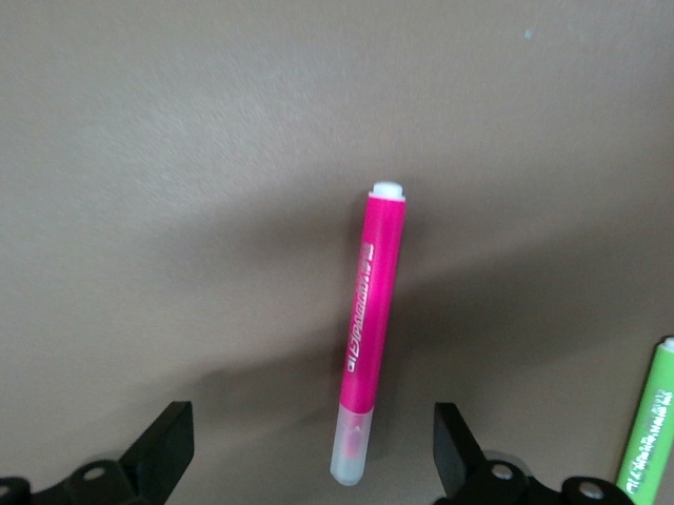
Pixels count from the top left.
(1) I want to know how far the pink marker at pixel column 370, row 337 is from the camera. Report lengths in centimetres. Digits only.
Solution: 16.1
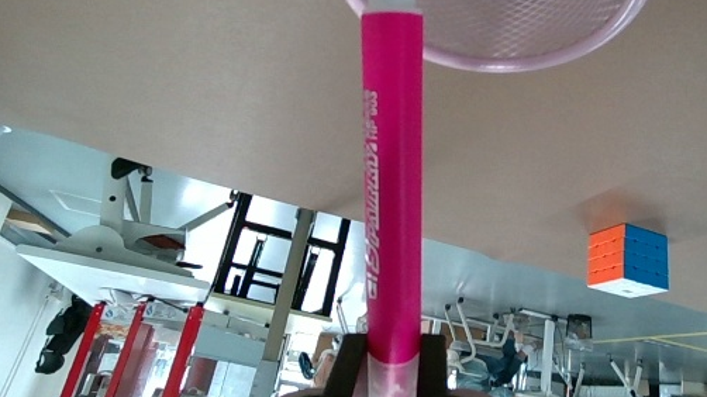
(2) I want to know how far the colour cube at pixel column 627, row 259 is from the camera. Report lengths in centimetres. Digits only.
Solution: 54.8
